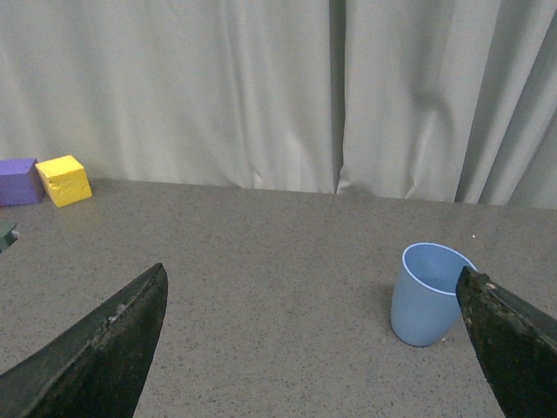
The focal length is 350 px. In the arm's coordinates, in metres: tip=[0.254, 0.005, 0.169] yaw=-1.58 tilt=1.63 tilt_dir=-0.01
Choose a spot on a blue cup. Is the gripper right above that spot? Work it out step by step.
Blue cup: at (426, 294)
Going straight down, the gripper lands: below the image
Offset right in the image ≈ 0.137 m
Offset up in the image ≈ 0.181 m
Image right, in the arm's axes = (cos(yaw), sin(yaw)) = (cos(-1.58), sin(-1.58)) = (-0.009, -1.000)
Image up, in the arm's axes = (-sin(yaw), cos(yaw)) = (1.000, -0.009)
Move = offset right · image right + offset up · image up = 0.137 · (-0.009, -1.000) + 0.181 · (1.000, -0.009) = (0.180, -0.139) m
New position = tip + move = (0.254, 0.005) + (0.180, -0.139) = (0.434, -0.134) m
Length of the move = √(0.180² + (-0.139)²) = 0.227 m
Lined up (within 0.02 m)? 0.227 ≥ 0.02, so no
